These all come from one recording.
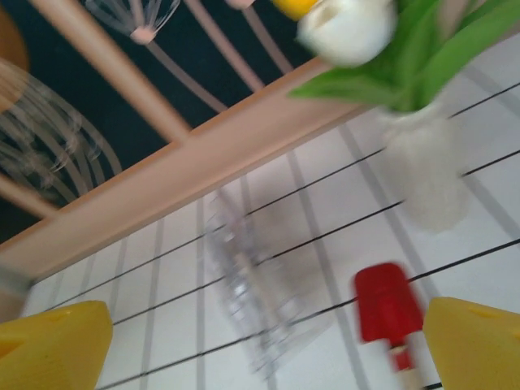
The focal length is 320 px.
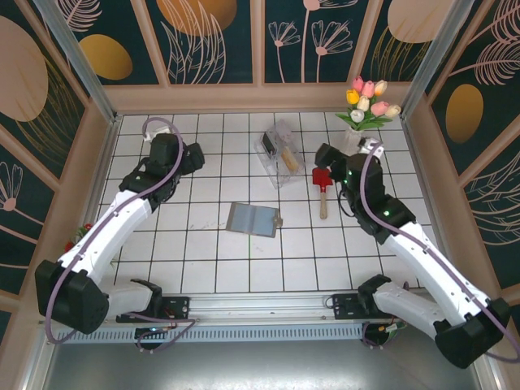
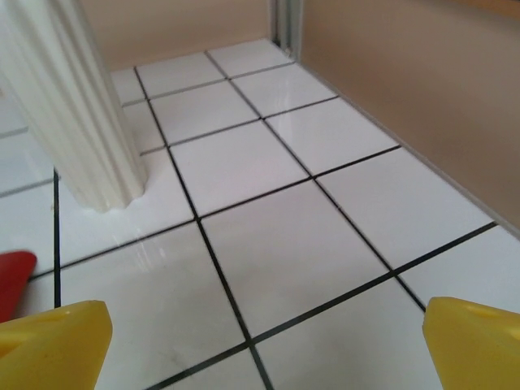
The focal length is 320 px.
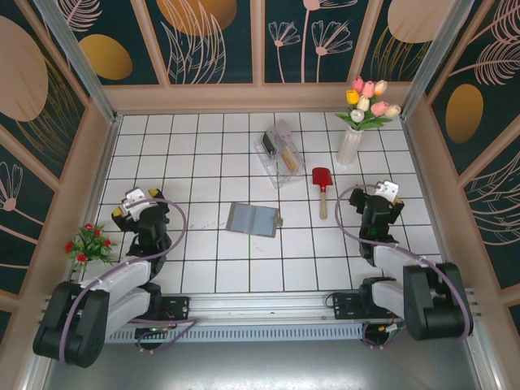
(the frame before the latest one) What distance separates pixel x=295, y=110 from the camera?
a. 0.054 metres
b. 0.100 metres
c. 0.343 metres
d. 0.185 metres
c
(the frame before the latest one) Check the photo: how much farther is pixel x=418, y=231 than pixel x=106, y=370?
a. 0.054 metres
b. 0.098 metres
a
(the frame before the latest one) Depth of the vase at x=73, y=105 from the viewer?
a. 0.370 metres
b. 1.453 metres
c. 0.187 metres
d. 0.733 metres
c
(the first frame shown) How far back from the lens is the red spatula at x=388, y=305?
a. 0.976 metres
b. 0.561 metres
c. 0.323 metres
c
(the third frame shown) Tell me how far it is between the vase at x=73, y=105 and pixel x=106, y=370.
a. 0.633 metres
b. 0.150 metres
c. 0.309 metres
b
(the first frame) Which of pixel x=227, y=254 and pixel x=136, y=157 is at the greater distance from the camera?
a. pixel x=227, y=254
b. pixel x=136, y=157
b
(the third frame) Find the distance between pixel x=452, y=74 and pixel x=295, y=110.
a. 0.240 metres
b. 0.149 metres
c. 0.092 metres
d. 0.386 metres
b
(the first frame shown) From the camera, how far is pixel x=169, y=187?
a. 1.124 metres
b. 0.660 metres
b
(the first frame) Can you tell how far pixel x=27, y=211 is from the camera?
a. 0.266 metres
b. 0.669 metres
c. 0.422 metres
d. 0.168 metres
b
